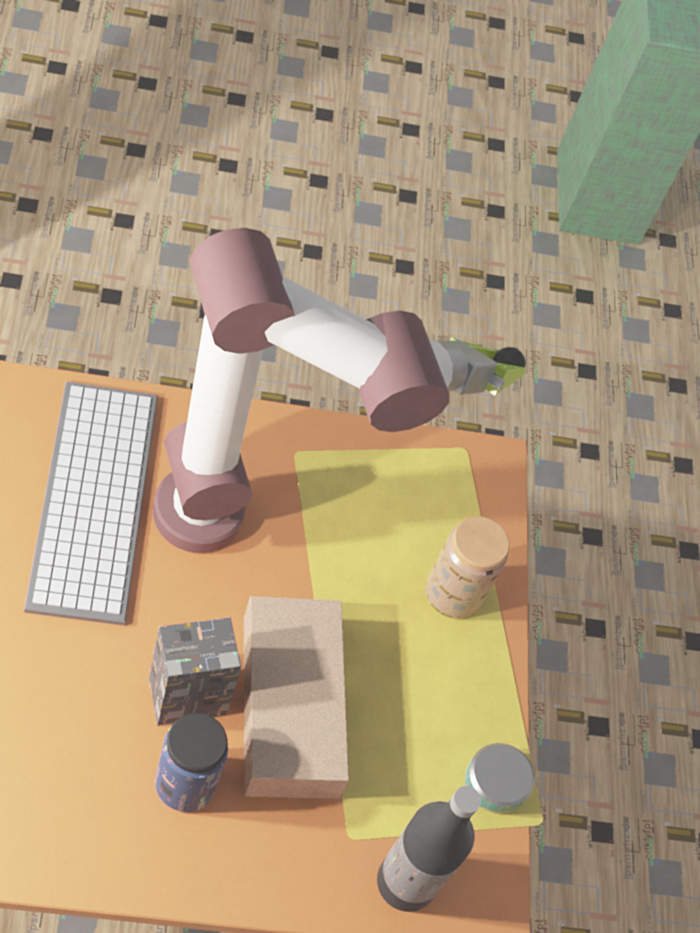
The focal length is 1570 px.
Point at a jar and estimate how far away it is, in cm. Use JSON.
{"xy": [191, 762], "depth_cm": 181.2}
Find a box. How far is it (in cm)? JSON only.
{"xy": [294, 699], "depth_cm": 196.2}
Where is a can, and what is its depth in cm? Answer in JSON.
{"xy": [500, 777], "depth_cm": 199.4}
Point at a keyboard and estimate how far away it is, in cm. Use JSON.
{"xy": [92, 505], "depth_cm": 211.1}
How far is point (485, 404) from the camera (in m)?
3.190
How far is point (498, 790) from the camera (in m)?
1.984
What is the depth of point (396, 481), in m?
2.236
